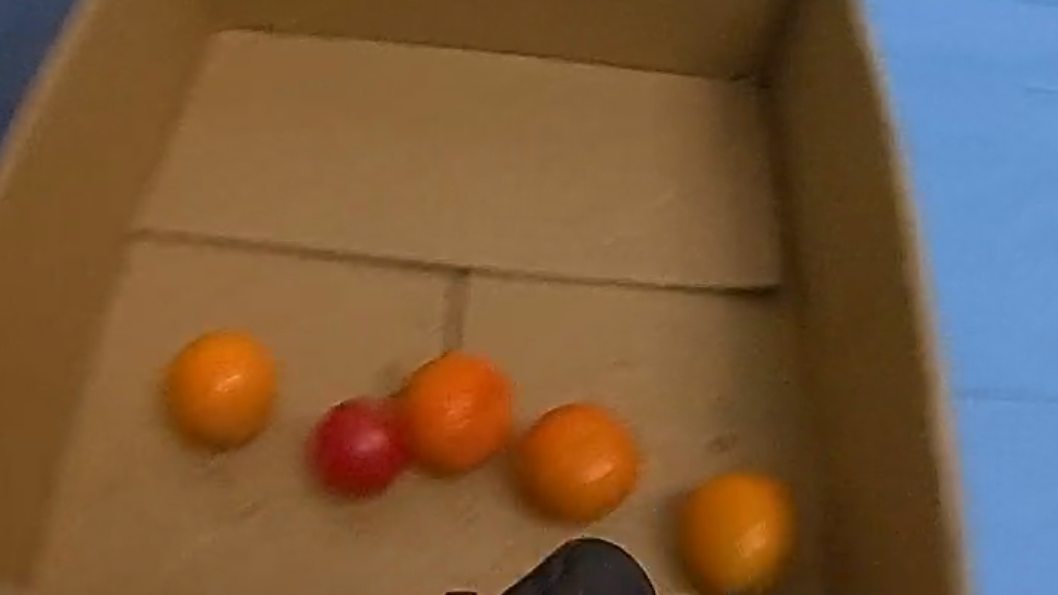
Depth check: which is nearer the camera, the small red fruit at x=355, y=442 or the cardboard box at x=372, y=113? the small red fruit
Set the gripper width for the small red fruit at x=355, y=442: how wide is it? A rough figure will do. 3 cm
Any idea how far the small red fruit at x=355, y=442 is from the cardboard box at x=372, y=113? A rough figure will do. 18 cm
